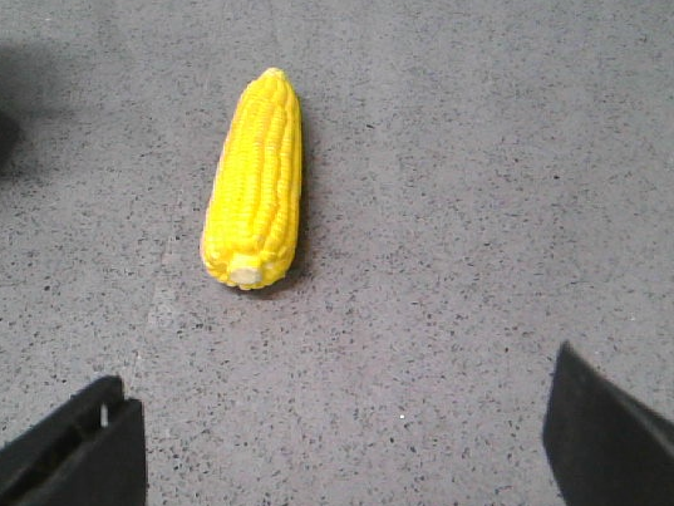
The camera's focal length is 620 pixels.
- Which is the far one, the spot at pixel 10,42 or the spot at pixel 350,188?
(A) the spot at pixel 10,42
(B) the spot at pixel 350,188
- (A) the spot at pixel 10,42
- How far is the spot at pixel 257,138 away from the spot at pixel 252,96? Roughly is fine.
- 5 centimetres
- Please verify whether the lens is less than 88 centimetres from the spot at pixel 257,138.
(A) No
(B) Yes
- (B) Yes
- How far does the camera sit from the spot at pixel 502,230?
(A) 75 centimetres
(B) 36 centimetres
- (B) 36 centimetres
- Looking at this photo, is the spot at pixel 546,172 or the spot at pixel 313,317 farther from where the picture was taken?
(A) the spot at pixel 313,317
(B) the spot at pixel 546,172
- (B) the spot at pixel 546,172
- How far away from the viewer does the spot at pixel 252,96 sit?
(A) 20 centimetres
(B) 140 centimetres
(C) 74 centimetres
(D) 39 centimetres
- (D) 39 centimetres
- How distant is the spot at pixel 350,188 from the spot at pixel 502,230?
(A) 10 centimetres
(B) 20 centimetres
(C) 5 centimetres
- (A) 10 centimetres
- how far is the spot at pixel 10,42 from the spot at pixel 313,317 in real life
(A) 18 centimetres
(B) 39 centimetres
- (B) 39 centimetres
